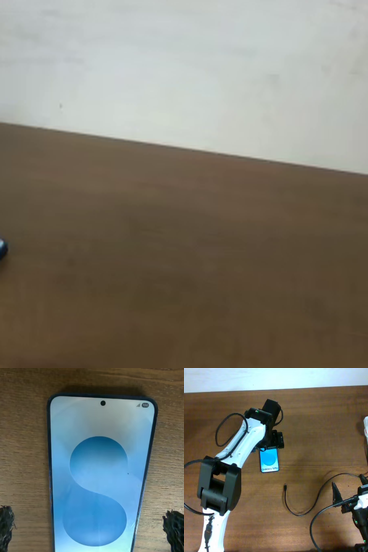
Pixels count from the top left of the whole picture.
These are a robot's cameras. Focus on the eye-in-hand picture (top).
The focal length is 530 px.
Need to know if the pale wall seen at (349, 31) is further from the camera than the point at (323, 238).
Options: No | Yes
Yes
how far is it the pale wall seen at (349, 31) to the point at (233, 204)
Options: 32.0 centimeters | 15.0 centimeters | 21.9 centimeters | 10.3 centimeters
21.9 centimeters
Estimate depth: the point at (131, 283).
Options: 20.6 centimeters | 40.7 centimeters | 80.2 centimeters
40.7 centimeters
Tell me how far into the scene the point at (355, 281) sits, measured from the camera.
Options: 77.2 centimeters | 41.2 centimeters
41.2 centimeters
How far does the point at (220, 86) lie from the point of view of this shot?
Options: 38.4 centimeters | 24.1 centimeters | 61.2 centimeters
61.2 centimeters
Determine whether the point at (105, 136) is located at a distance greater than 120 centimeters from the camera.
Options: No | Yes
No
